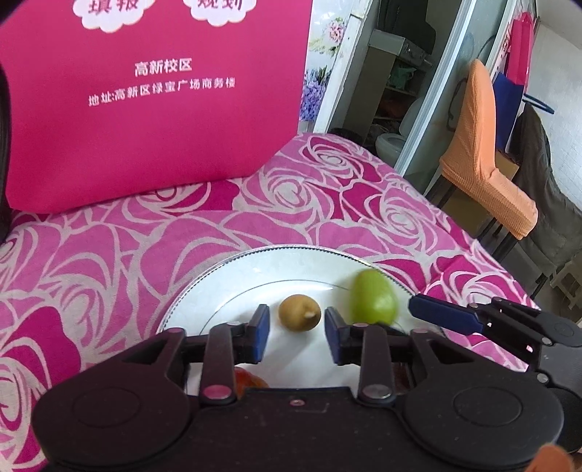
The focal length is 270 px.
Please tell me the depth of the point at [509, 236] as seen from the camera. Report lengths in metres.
Roughly 0.728 metres.
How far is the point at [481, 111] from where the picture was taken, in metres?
That's 0.663 metres.
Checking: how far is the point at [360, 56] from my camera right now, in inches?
It's about 60.8 inches away.
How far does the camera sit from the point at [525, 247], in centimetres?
Estimated at 100.7 centimetres.
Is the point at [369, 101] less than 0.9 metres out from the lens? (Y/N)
N
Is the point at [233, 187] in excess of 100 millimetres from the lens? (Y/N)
Y
